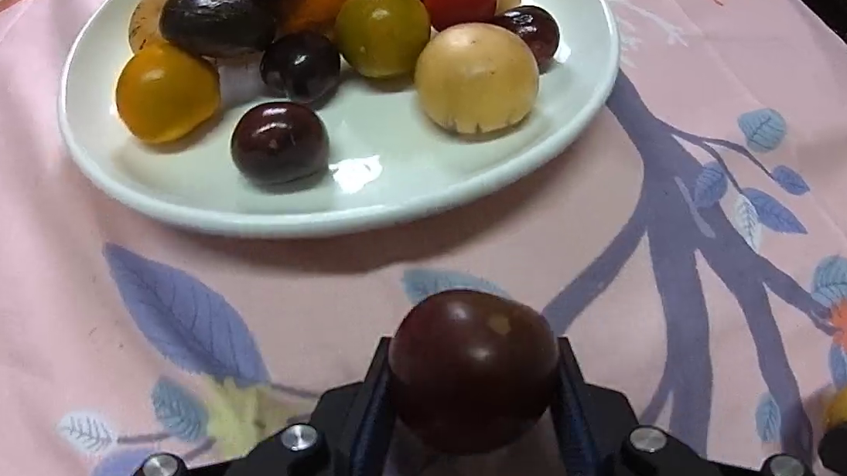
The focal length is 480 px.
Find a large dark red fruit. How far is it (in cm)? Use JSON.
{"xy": [473, 359], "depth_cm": 9.3}
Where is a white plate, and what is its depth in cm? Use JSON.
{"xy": [396, 168], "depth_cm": 16.5}
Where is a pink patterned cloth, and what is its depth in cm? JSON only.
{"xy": [753, 234], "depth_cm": 17.5}
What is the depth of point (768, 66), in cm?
24.2
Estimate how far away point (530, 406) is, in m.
0.098
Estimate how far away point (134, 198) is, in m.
0.113
